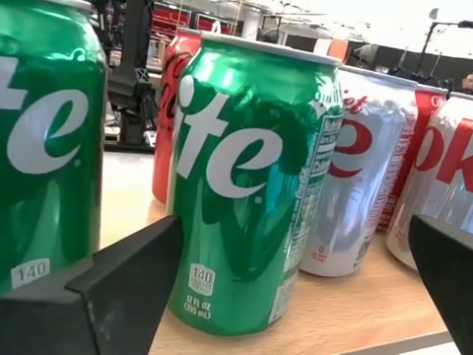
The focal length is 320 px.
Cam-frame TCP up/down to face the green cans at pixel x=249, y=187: up
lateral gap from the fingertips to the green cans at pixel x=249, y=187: 1.6cm to the left
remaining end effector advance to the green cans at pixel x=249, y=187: 0.8cm
